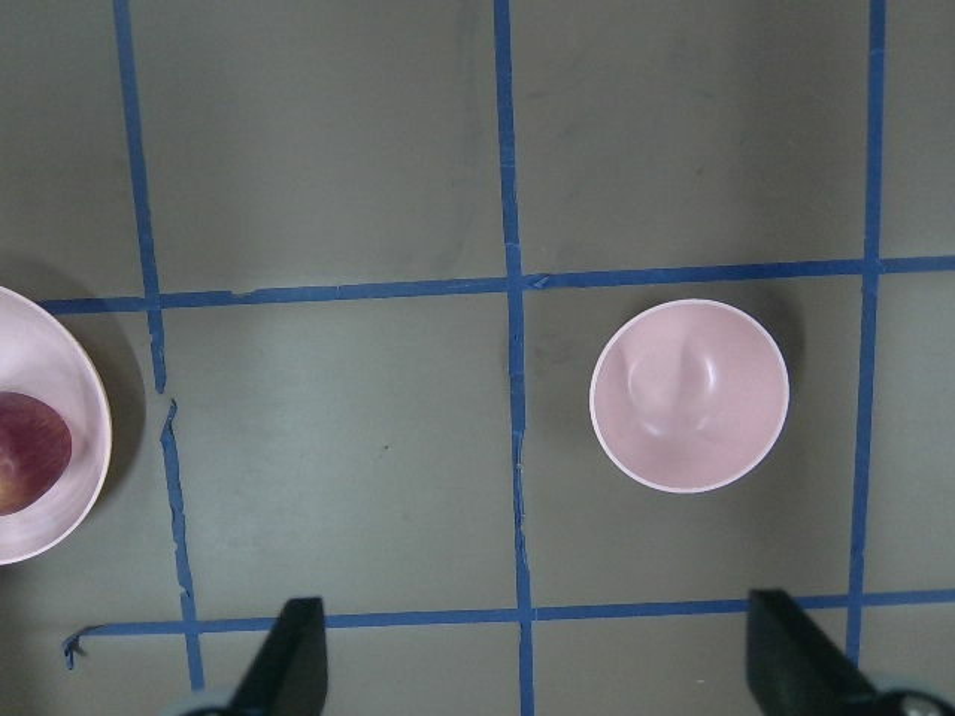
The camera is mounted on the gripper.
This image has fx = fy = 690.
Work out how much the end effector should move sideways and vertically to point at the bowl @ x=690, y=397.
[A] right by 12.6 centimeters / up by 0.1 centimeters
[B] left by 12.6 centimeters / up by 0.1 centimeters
A
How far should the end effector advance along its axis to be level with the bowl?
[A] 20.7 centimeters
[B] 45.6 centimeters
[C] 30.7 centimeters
C
